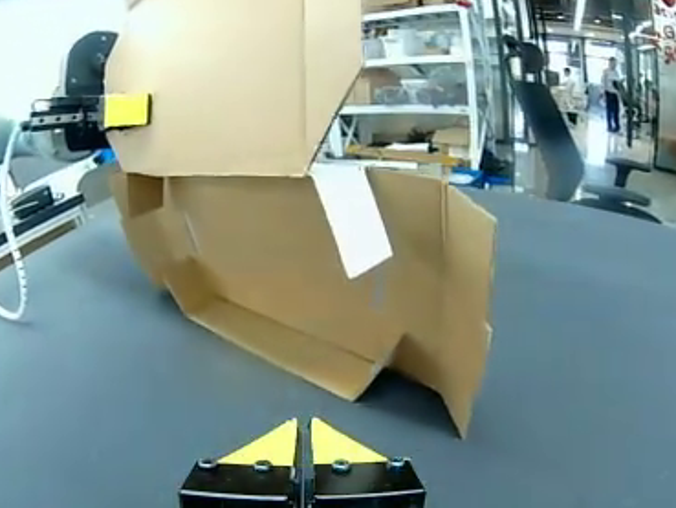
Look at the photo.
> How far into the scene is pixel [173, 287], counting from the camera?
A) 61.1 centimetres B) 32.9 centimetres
B
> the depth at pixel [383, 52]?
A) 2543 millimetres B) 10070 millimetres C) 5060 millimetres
A
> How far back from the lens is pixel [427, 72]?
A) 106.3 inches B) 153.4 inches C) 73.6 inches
A
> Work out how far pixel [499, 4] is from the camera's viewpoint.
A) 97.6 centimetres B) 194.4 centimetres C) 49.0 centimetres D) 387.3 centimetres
B
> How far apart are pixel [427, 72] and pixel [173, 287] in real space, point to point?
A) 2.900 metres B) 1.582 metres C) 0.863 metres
A
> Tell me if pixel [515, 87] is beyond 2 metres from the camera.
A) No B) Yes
A
